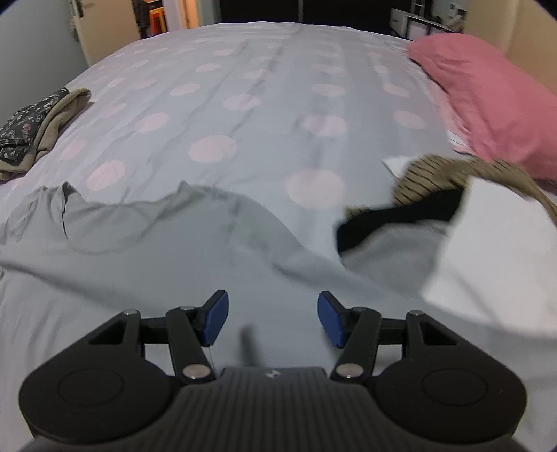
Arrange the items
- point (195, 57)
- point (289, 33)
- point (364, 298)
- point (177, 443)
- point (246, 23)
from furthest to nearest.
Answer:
point (246, 23) > point (289, 33) > point (195, 57) > point (364, 298) > point (177, 443)

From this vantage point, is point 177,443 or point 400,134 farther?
point 400,134

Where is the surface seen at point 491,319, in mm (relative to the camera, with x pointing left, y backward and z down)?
(-155, -130, 61)

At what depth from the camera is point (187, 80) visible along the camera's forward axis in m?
0.54

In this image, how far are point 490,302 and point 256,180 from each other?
0.938 ft

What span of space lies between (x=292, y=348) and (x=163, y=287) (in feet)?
0.46

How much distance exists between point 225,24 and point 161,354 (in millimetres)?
1437

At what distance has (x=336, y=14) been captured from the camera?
1.47 metres

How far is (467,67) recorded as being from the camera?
403 mm

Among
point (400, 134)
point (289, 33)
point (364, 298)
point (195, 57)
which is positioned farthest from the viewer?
point (289, 33)

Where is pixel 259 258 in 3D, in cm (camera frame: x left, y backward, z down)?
(1.4, -26.2, 2.4)

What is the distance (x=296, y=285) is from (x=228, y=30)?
1166 mm

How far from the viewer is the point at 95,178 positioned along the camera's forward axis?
1.134 feet

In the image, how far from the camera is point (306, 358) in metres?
0.20

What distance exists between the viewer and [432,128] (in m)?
0.41

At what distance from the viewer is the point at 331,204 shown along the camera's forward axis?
0.30 metres

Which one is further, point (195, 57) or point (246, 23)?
point (246, 23)

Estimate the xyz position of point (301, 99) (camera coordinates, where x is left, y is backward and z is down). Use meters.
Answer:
(-0.053, -0.450, -0.257)

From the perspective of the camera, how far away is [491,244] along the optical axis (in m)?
0.16

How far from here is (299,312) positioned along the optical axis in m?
0.23

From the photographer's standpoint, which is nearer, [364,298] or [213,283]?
[364,298]

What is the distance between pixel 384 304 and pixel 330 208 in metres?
0.14

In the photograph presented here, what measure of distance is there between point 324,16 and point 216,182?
6.899 ft
